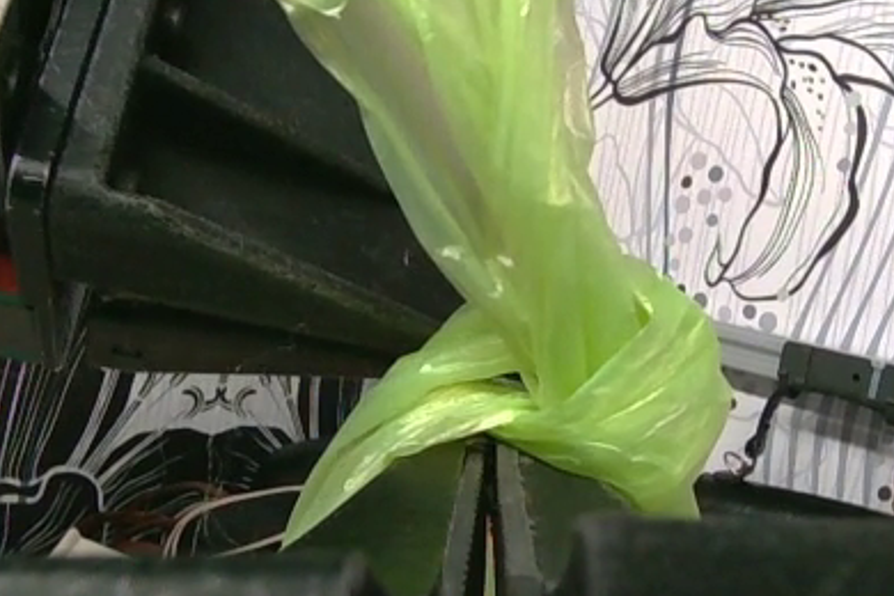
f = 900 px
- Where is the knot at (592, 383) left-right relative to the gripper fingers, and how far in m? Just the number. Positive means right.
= +0.014
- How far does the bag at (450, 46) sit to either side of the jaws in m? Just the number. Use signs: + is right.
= -0.005
